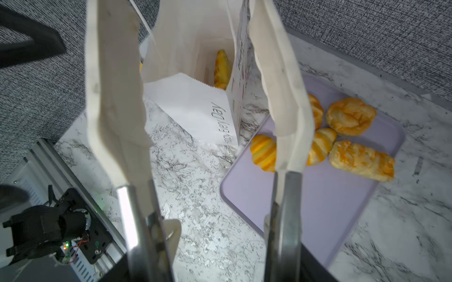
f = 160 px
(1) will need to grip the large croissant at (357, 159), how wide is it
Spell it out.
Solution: Two inches.
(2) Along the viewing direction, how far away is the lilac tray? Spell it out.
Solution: Fourteen inches.
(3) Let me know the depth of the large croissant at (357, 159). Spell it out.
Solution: Thirteen inches.
